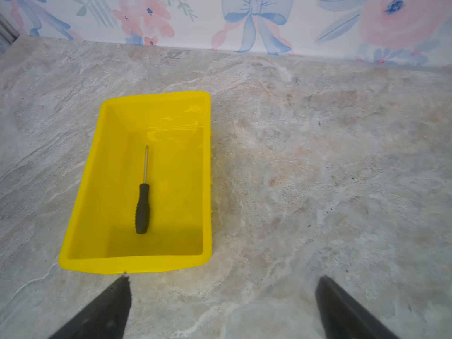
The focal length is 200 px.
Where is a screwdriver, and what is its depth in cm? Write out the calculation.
Position in the image: (143, 195)
Edges: (141, 233), (147, 146)
Apparent span = √((147 - 141)² + (233 - 146)²) = 87 px
True span ≈ 14.7 cm
Depth = focal length · true span / apparent span = 200 · 14.7 / 87 = 33.8 cm
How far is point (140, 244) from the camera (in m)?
0.299
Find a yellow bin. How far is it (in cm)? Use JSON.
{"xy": [134, 265], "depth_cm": 23.3}
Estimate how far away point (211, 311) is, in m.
0.263
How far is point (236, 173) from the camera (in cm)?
33.6
